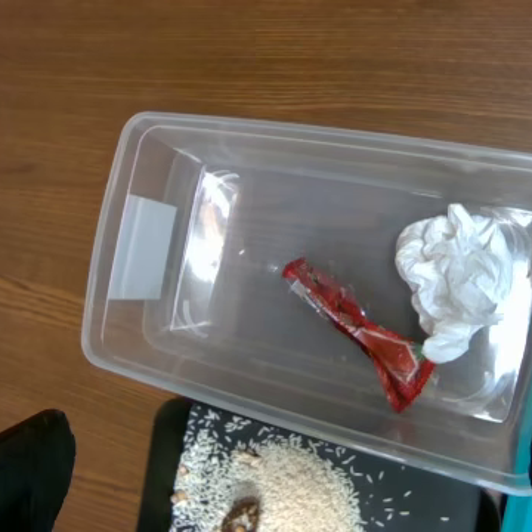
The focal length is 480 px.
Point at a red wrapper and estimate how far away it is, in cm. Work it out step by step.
Location: (402, 368)
Edges: (314, 268), (420, 392)
Size in pixels = √((420 − 314)² + (392 − 268)²) = 163 px
True size ≈ 12.1 cm
Distance = focal length × true size / size in pixels = 480 × 12.1 / 163 = 35.6 cm
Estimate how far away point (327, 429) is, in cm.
30.4
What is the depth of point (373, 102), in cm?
40.1
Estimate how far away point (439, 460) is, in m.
0.28
